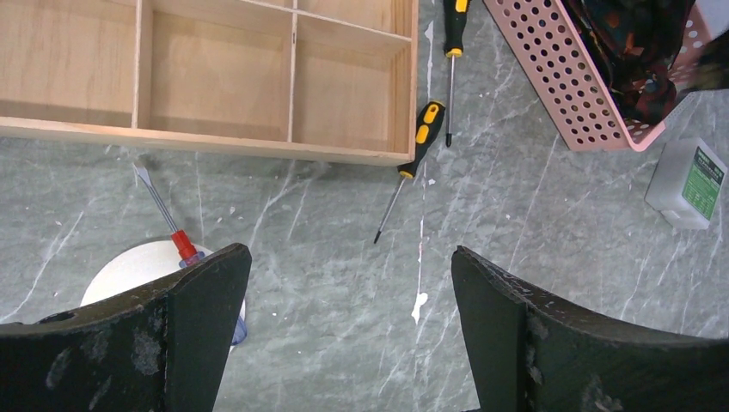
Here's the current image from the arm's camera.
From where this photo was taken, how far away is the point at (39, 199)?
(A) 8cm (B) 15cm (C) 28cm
C
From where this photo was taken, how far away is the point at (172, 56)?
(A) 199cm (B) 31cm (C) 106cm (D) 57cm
B
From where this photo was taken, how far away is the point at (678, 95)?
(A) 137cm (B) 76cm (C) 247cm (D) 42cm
D
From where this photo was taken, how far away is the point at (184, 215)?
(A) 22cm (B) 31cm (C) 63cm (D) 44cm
B
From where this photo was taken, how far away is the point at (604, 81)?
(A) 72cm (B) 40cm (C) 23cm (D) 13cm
B
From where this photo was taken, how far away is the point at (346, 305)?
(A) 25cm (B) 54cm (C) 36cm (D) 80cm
C
